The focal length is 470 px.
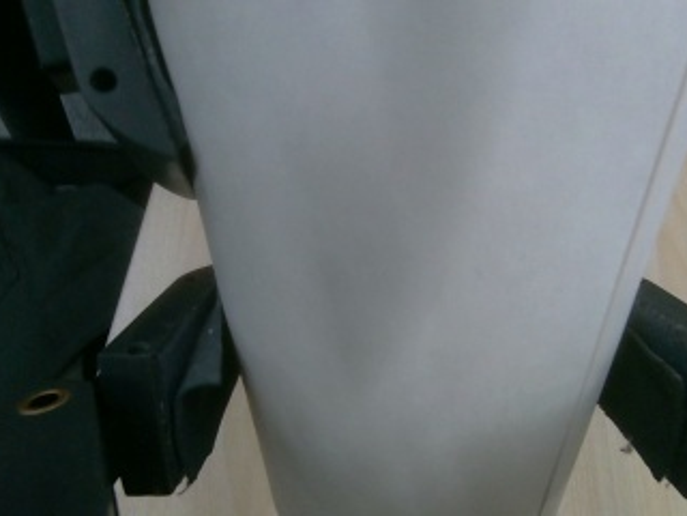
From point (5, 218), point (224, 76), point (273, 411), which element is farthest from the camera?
point (5, 218)

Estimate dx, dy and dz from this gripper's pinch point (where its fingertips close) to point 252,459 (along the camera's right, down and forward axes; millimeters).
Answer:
(-46, 65, 56)

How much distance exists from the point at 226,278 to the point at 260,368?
1.5 centimetres

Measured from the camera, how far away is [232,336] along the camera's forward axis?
0.247ft

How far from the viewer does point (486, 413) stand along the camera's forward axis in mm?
64

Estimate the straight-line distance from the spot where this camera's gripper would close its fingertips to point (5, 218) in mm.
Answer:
270

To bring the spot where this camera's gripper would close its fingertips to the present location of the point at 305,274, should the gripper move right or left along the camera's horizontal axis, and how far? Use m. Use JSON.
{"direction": "left", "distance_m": 0.018}

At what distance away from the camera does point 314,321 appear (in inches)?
2.37

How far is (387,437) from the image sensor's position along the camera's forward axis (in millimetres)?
66

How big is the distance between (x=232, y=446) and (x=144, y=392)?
4.62 inches

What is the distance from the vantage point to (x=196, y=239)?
20.1cm

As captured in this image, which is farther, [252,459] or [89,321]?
[89,321]

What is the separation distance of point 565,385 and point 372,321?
0.031m

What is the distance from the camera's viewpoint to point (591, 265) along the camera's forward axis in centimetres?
5.5

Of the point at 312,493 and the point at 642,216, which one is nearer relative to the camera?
the point at 642,216

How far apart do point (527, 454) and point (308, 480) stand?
3.5cm

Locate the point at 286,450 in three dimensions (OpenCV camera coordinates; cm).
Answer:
(-0.9, 3.1, 7.6)

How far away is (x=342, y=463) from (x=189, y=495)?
0.116 metres

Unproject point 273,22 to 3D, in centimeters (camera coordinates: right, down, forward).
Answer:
(-0.7, -2.3, 4.5)

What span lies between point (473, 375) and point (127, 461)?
1.95 inches

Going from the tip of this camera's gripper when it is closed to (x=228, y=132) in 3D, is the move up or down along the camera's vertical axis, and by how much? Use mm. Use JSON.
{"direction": "up", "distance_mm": 21}

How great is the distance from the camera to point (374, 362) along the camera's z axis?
0.199 feet

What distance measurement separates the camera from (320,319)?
0.060 m

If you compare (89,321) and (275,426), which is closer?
(275,426)

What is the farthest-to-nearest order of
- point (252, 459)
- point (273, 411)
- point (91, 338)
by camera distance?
point (91, 338) > point (252, 459) > point (273, 411)

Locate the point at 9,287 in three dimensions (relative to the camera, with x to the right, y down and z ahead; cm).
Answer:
(-17.9, 1.6, 25.7)

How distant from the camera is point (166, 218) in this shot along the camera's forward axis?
0.668 ft
